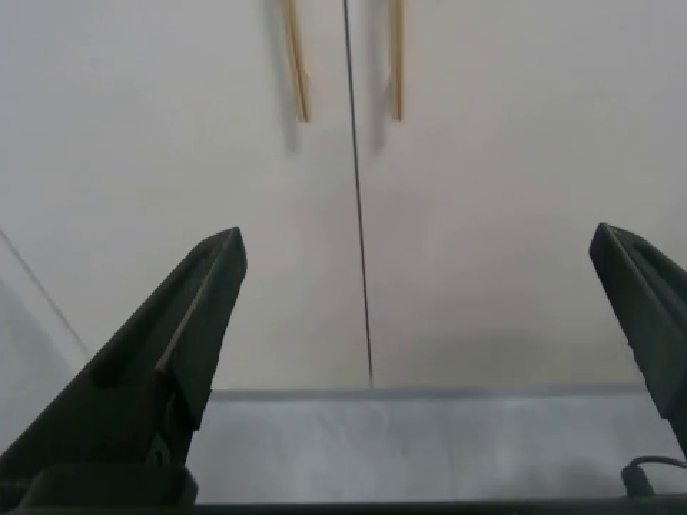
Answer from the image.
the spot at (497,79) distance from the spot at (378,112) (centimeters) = 10.6
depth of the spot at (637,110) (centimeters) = 39.4
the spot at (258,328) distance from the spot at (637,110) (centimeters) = 50.7
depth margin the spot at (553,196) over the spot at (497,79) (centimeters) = 8.1
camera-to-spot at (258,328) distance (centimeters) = 63.3
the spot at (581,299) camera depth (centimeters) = 57.3
